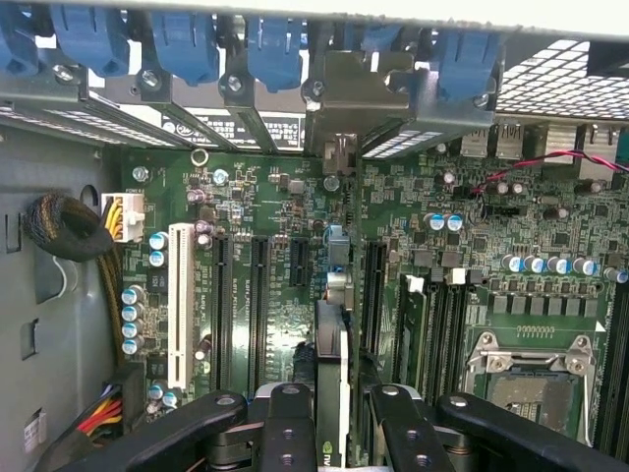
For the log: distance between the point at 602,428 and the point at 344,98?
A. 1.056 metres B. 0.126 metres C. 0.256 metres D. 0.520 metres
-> C.
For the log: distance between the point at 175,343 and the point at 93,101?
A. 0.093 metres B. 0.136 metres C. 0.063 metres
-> B.
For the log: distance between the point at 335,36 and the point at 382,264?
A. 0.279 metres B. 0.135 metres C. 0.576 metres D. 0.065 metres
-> B.
